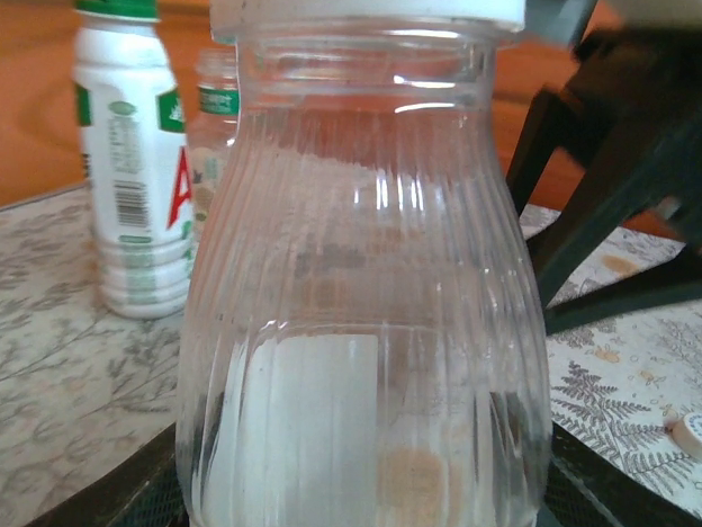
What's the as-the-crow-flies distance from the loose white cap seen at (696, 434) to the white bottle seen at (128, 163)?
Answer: 35.6 centimeters
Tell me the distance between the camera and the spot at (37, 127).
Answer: 46.8 centimeters
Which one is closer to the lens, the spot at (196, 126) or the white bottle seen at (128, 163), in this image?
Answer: the white bottle seen at (128, 163)
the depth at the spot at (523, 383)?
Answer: 6.7 centimeters
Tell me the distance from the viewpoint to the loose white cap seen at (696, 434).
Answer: 24.7 centimeters
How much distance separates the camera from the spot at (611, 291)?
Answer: 14.5 centimeters
